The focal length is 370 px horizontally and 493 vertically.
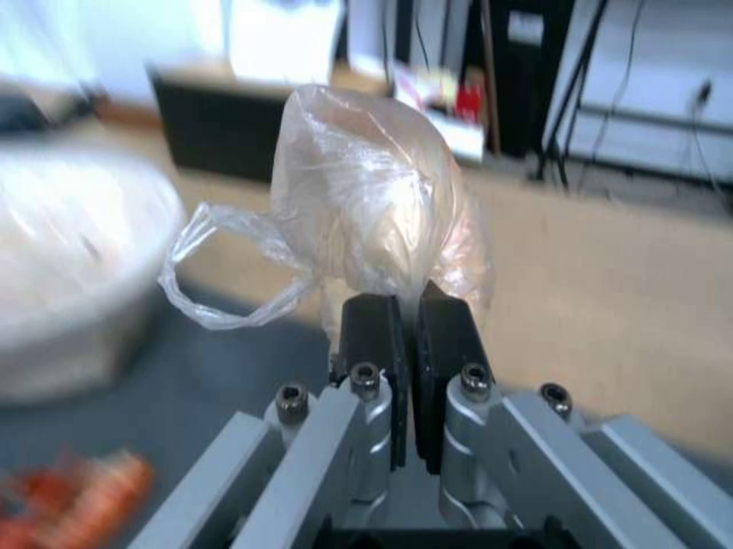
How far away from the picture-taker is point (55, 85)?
0.517 metres

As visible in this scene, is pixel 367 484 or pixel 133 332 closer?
pixel 367 484

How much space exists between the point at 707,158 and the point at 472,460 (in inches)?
105.27

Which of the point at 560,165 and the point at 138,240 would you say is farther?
the point at 560,165

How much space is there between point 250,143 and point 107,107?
0.244 meters

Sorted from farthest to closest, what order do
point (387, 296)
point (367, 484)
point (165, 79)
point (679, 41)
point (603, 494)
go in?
point (679, 41), point (165, 79), point (387, 296), point (367, 484), point (603, 494)

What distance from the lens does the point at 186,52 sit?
16.99 inches

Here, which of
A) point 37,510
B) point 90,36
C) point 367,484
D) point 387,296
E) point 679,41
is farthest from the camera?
point 679,41

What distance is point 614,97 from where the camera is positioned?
200.7 centimetres

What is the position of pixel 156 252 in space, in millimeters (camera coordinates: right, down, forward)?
(-115, -9, 199)

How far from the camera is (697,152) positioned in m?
1.999

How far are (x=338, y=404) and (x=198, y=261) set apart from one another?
261 mm

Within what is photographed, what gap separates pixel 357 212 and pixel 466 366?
57 millimetres

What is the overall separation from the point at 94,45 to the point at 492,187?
0.519 m

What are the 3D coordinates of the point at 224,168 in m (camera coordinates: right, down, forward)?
(-0.148, -0.081, 0.380)

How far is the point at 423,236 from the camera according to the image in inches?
4.84

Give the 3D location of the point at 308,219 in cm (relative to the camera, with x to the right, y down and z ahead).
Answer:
(-2.3, -1.5, 14.1)

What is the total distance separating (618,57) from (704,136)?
566 millimetres

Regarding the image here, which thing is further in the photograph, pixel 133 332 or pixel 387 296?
pixel 133 332

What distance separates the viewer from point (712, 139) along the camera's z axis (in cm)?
194.9

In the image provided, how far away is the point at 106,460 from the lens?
0.626 feet

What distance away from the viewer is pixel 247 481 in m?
0.073

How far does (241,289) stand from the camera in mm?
281
